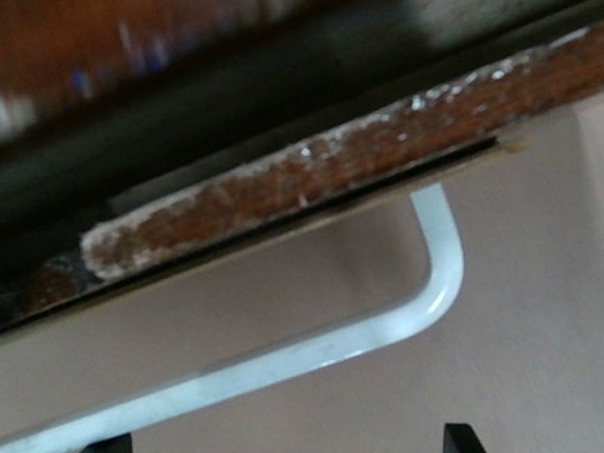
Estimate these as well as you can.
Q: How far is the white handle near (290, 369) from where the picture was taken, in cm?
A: That's 13.8cm.
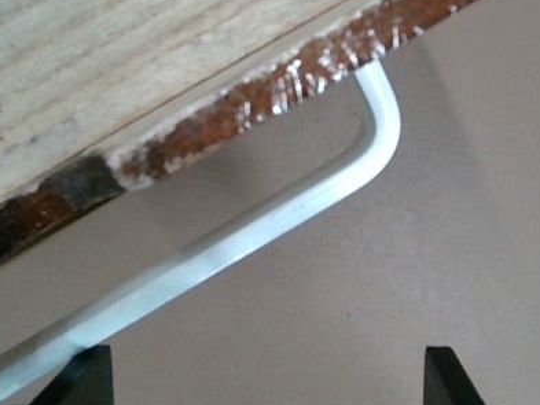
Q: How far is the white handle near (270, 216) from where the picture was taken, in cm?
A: That's 14.9cm.
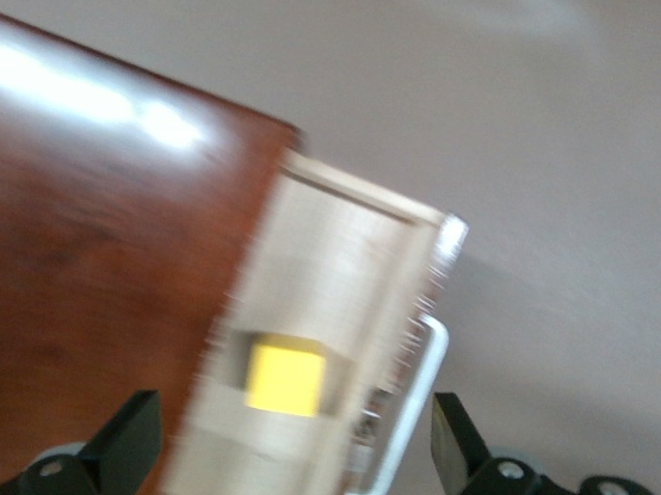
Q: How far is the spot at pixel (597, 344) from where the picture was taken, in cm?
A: That's 52.8cm.
